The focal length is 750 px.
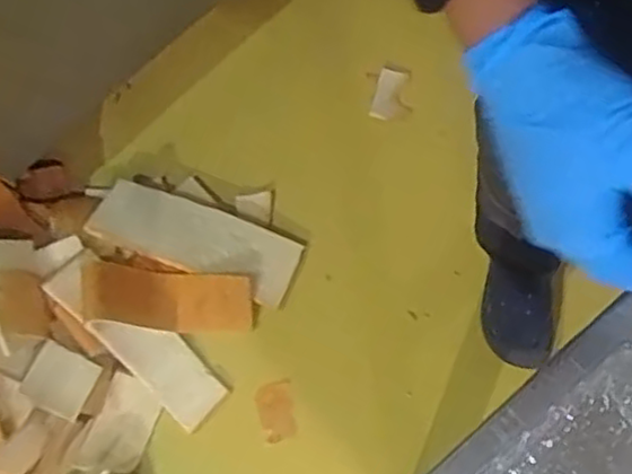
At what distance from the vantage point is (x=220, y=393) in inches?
49.13

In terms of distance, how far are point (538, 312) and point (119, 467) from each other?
717mm

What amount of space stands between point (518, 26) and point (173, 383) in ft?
3.319

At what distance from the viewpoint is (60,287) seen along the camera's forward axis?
1.251 meters

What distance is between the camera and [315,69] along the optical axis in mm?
1366

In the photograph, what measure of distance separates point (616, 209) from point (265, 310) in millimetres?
997

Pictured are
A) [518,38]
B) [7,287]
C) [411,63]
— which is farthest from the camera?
[411,63]

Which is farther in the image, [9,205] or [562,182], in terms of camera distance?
[9,205]

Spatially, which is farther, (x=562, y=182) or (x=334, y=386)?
(x=334, y=386)

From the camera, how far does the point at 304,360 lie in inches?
49.86

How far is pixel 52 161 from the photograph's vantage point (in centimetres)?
134.2

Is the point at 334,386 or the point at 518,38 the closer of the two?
the point at 518,38

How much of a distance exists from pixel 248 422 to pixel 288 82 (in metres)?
0.592

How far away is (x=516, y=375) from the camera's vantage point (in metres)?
1.175

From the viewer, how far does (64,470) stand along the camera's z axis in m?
1.224

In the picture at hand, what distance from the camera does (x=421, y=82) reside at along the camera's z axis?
1333 millimetres

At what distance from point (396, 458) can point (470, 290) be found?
0.302 meters

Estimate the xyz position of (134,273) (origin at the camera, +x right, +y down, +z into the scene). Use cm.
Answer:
(-28.9, 6.2, 126.7)

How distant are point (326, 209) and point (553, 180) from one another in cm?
100.5

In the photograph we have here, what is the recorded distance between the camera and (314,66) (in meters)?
1.368

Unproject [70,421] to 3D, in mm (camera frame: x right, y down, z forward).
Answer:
(-370, 284, 1186)

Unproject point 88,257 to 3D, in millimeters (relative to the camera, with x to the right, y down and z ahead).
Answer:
(-356, 36, 1250)

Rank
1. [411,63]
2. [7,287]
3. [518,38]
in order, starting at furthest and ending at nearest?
[411,63]
[7,287]
[518,38]
